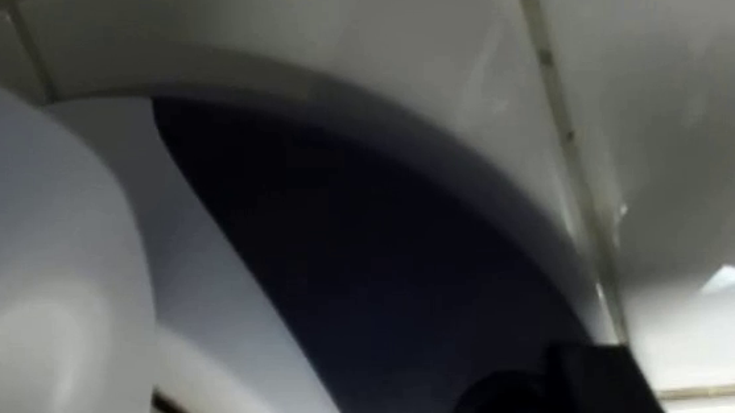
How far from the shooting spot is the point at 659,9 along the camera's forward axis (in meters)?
0.160

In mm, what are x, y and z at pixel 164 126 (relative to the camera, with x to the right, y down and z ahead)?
(-41, -16, 203)

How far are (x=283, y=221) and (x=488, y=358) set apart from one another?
0.049 metres

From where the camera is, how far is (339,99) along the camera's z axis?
0.630 ft

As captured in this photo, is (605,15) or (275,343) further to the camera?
(275,343)

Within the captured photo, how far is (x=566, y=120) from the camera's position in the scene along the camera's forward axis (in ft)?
0.571

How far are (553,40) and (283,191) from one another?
0.201 ft

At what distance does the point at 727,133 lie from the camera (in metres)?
0.163

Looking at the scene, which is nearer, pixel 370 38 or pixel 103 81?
pixel 370 38

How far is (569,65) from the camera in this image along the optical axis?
0.556ft

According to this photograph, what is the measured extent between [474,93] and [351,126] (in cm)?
2.7

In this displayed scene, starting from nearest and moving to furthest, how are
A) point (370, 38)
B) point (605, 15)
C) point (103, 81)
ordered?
point (605, 15) → point (370, 38) → point (103, 81)

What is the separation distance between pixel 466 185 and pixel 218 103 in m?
0.054

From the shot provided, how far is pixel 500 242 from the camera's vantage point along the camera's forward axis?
0.183 metres

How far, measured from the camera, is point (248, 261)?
198 millimetres

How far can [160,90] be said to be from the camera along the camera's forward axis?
209 mm

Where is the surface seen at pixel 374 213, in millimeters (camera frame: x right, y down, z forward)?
(1, 1, 190)
